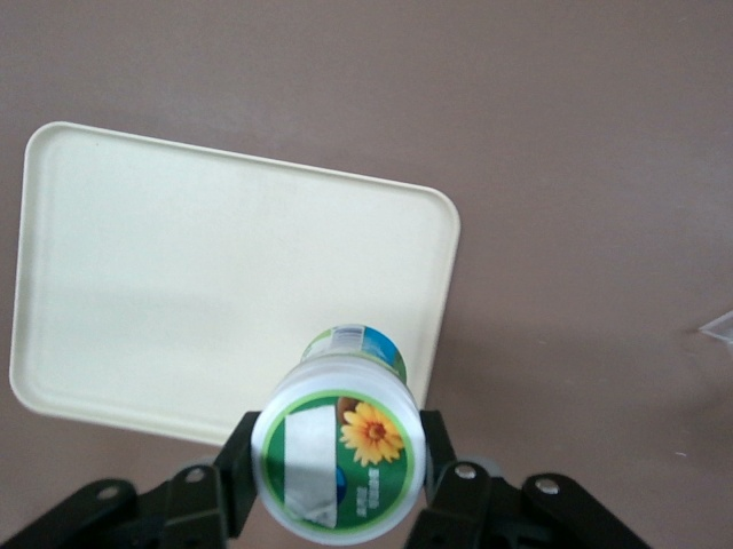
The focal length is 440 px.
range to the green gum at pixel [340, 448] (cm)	12.9
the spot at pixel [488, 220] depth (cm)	39.4
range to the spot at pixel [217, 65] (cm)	38.3
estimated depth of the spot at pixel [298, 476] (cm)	13.0
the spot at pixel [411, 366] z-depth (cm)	41.1
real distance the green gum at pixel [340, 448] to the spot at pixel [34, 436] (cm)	45.6
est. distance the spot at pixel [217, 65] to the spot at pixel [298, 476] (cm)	36.9
